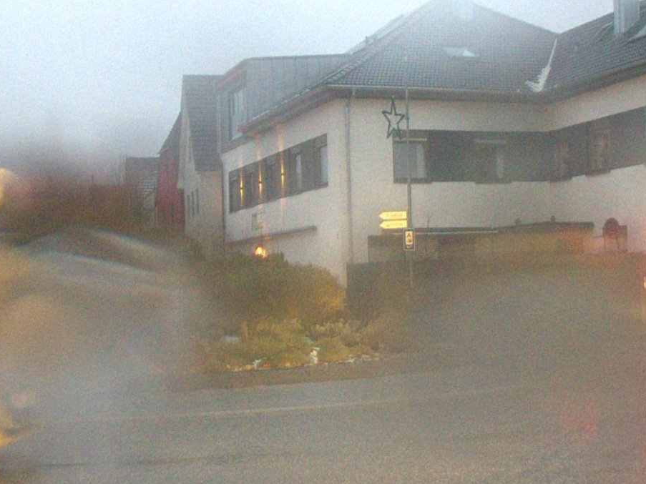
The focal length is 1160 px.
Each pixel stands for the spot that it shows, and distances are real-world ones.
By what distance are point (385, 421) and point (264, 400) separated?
1.93 meters

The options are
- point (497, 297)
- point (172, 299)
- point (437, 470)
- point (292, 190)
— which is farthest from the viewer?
point (292, 190)

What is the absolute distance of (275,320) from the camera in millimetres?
15302

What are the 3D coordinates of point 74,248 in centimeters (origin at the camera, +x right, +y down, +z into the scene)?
(-413, 11, 1917)

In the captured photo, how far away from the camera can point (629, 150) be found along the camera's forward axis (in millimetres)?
36227

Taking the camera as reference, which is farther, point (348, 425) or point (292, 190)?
point (292, 190)

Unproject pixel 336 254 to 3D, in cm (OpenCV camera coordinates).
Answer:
(46, 41, 3897)

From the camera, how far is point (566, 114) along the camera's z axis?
39.8m

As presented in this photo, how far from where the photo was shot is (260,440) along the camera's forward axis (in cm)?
992

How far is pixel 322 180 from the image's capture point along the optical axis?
4067cm

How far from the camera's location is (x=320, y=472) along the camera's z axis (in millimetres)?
8272

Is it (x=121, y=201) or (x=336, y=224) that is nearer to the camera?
(x=336, y=224)

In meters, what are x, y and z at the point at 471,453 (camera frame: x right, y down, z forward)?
(1.16, 1.58, 9.03)

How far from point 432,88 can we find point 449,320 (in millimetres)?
8240

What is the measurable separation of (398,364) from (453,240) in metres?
24.6

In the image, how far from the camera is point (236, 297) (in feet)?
50.0

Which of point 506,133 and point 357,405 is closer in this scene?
point 357,405

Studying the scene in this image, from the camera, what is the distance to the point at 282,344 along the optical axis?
15.3m

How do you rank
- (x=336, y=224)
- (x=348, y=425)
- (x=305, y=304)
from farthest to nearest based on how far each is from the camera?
1. (x=336, y=224)
2. (x=305, y=304)
3. (x=348, y=425)

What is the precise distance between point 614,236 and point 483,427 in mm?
27909

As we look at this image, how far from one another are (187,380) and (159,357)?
2.39 feet

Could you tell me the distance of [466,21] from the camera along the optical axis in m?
46.5

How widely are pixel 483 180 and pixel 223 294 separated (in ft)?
83.4
